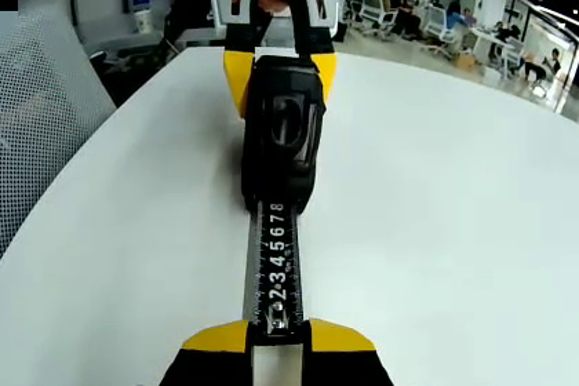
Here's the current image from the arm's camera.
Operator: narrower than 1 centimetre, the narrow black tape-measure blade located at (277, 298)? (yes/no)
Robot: no
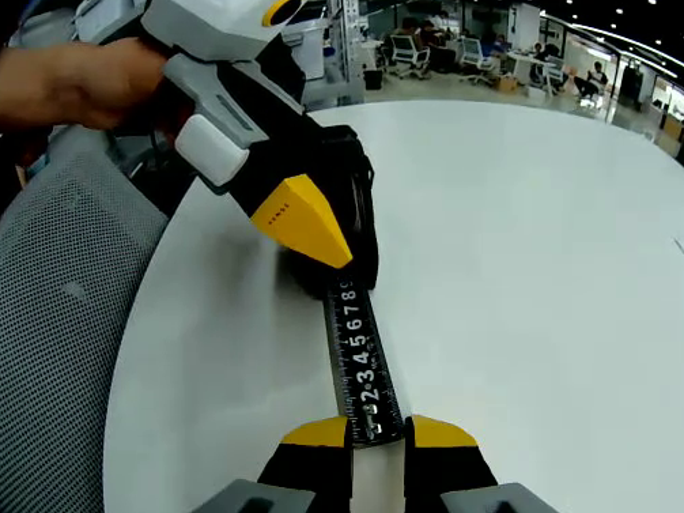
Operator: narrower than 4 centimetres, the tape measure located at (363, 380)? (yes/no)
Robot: yes
